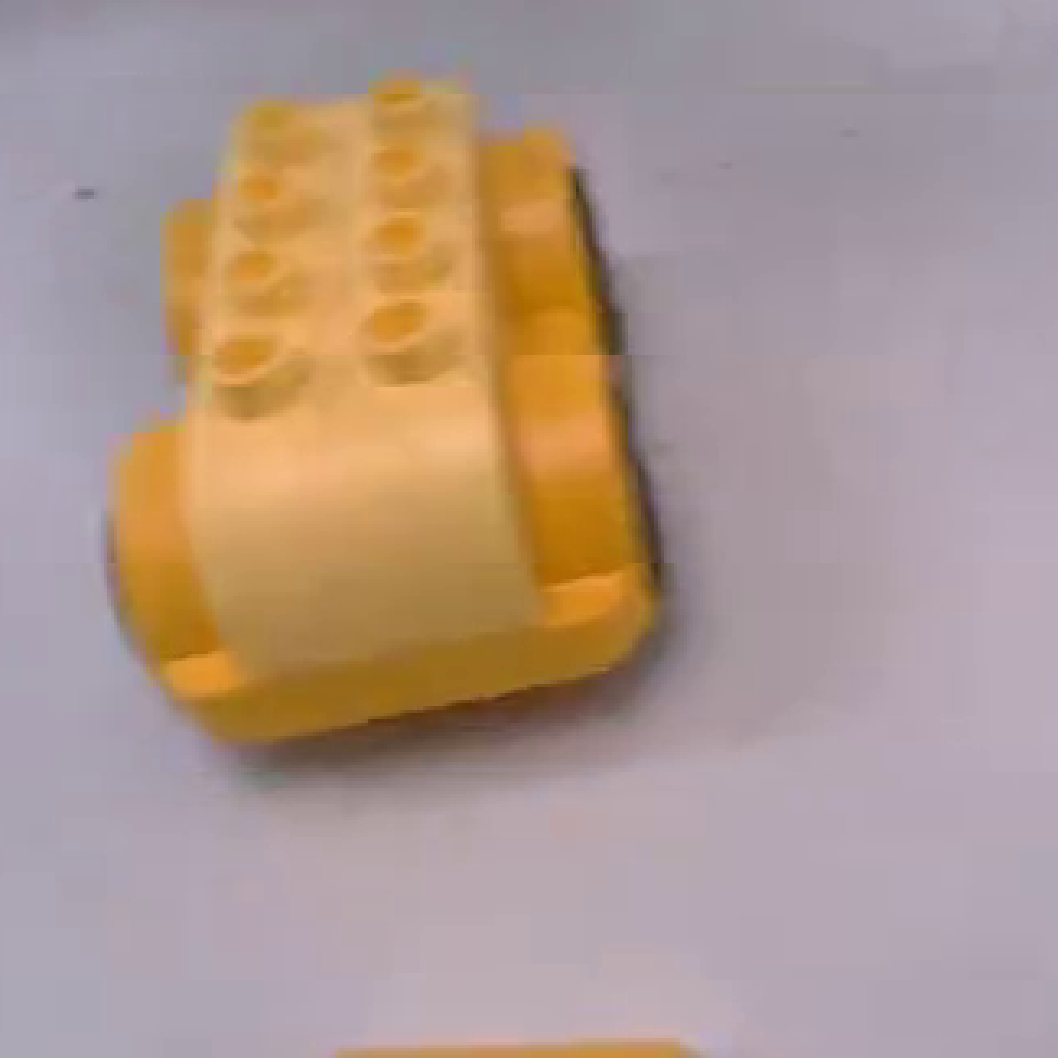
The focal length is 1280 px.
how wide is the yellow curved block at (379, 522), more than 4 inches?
No

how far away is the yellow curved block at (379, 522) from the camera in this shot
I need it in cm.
Roughly 13.1 centimetres.

